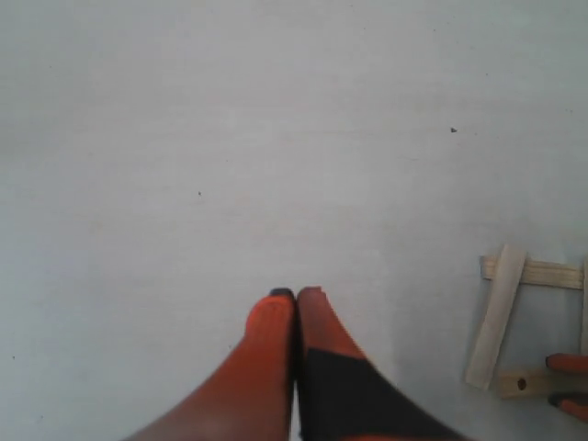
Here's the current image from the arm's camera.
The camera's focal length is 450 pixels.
Q1. I want to know how far the holed stick at pixel (524,382) is from the camera.
A1. The picture puts the holed stick at pixel (524,382) at a depth of 13.3 in.

Q2. Tell me which of the point at (21,190) and the point at (469,98) is more distant from the lens.
A2. Between the point at (21,190) and the point at (469,98), the object deeper in the scene is the point at (469,98).

Q3. Tell me which of the point at (151,357) and the point at (311,216) is more distant from the lens.
A3. Between the point at (151,357) and the point at (311,216), the greater distance from the camera belongs to the point at (311,216).

Q4. Identify the one closer to the camera: the point at (475,248) or the point at (80,276).
A4. From the camera's viewpoint, the closer of the point at (475,248) and the point at (80,276) is the point at (80,276).

